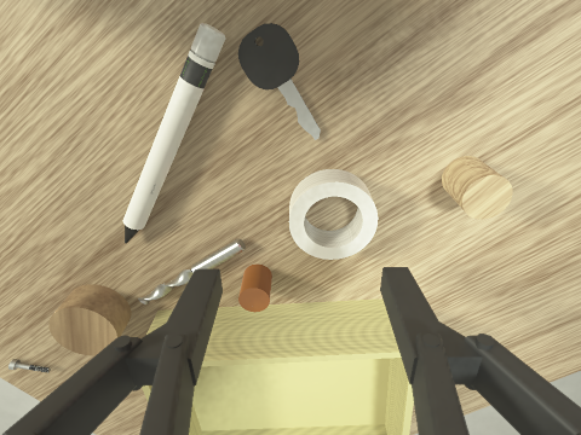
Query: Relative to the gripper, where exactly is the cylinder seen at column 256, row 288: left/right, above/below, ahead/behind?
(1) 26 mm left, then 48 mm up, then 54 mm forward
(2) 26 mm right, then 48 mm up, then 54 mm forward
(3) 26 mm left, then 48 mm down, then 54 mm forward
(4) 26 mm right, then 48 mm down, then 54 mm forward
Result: (3)
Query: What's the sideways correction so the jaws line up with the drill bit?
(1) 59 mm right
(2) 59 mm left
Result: (2)
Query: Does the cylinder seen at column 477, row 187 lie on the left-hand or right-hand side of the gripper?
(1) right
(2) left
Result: (1)
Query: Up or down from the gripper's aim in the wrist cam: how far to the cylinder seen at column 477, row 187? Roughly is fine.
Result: 18 mm up.
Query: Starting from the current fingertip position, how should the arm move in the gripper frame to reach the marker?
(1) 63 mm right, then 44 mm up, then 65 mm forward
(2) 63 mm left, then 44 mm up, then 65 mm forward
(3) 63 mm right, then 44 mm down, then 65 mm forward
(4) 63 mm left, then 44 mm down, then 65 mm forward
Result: (2)
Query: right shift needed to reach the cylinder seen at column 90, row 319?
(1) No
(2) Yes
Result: (1)
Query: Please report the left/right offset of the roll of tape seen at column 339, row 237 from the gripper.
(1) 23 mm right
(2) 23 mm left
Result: (1)
